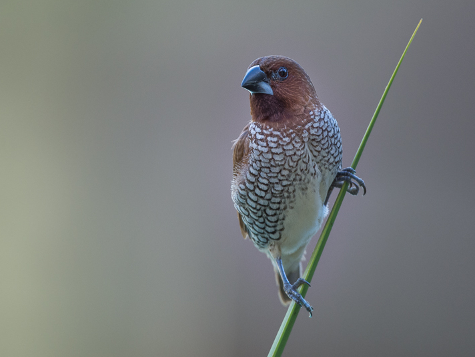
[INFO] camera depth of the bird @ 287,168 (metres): 0.18
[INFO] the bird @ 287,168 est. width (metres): 0.04
